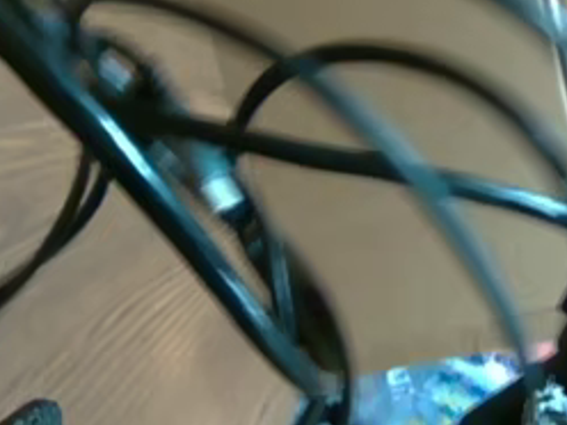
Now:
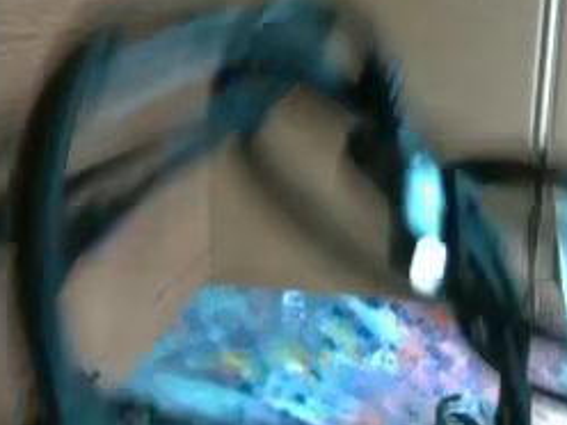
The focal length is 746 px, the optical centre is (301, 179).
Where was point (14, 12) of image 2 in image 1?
[56, 193]
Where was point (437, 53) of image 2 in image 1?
[463, 104]
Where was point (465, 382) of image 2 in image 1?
out of view
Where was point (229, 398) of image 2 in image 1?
out of view
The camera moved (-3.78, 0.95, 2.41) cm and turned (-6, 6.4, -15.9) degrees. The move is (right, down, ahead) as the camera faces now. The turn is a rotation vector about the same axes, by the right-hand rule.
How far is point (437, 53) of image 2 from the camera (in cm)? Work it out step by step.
Same point in image 1: (463, 104)
Lens distortion: small
Without the rotation = (463, 104) rotated by (6, -6.4, 15.9) degrees = (405, 63)
Shift in x = 405 − 437 = -32 px
Pixels from centre = 405 − 301 = 104 px
Depth = (focal length × move right − pixels from centre × move ahead) / shift = (746 × (-3.78) − 104 × 2.41) / (-32) = (-2819.88 − 250.64) / (-32) = -3070.52 / (-32) = 96.0 cm
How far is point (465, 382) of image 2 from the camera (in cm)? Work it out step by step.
Same point in image 1: out of view, so can't triangulate
Estimated depth ≈ 106.8 cm
